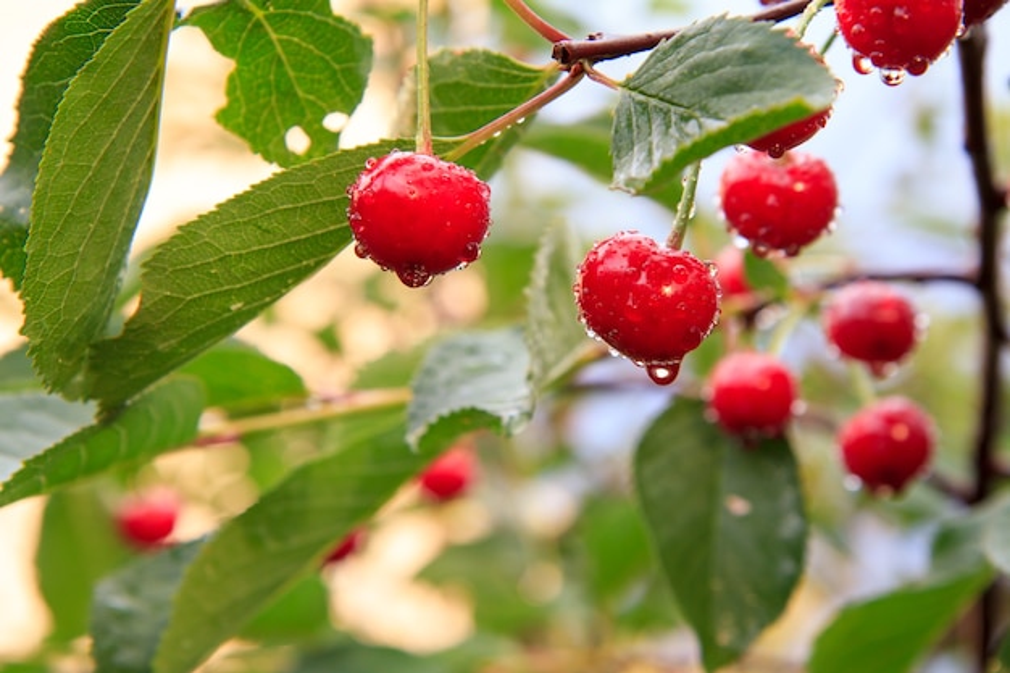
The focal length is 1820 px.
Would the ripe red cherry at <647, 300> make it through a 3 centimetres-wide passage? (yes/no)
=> Yes
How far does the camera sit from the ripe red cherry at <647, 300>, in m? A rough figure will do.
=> The range from the camera to the ripe red cherry at <647, 300> is 0.24 metres.
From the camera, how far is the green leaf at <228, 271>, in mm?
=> Seen from the camera, the green leaf at <228, 271> lies at a depth of 256 millimetres.
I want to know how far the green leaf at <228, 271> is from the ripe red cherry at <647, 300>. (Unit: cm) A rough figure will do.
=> The distance from the green leaf at <228, 271> to the ripe red cherry at <647, 300> is 6 centimetres.
